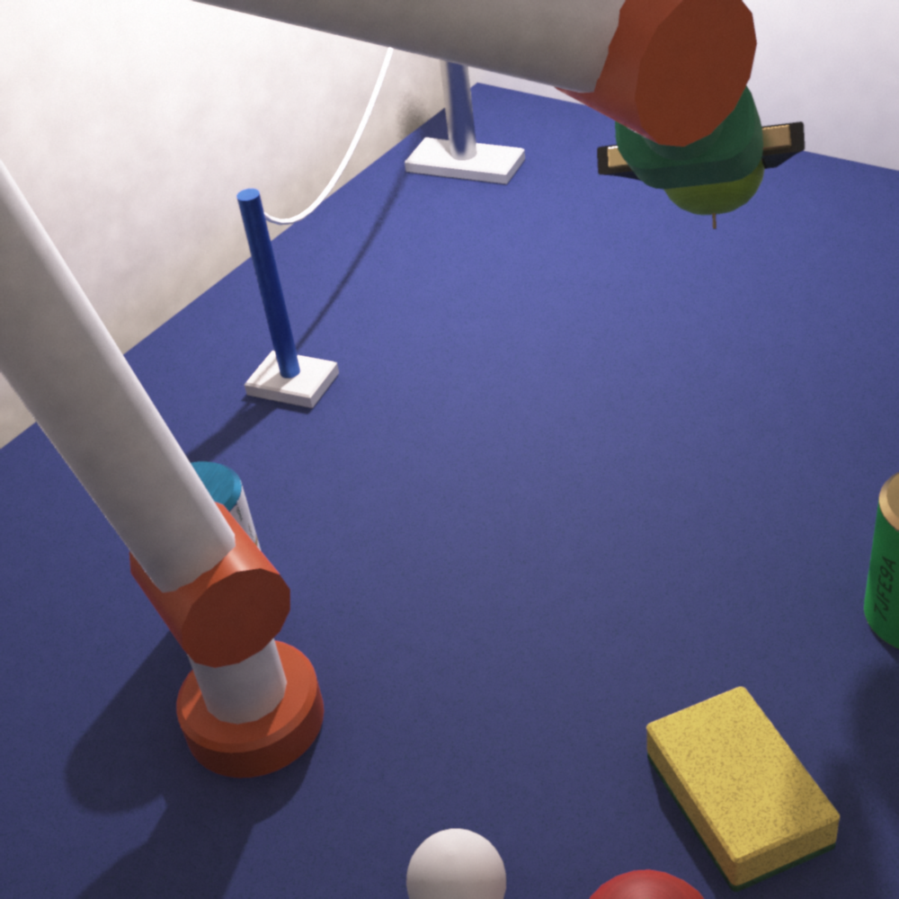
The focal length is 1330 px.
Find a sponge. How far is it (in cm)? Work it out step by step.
Position in the image: (741, 788)
Edge pixels: (692, 706), (793, 866)
Size in the image = sqrt((793 - 692)**2 + (866 - 706)**2) = 189 px
True size ~ 11.0 cm
Distance = focal length * true size / size in the image = 1330 * 11.0 / 189 = 77.4 cm
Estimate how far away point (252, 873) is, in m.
0.808
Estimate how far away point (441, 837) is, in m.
0.751
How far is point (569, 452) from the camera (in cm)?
106.4
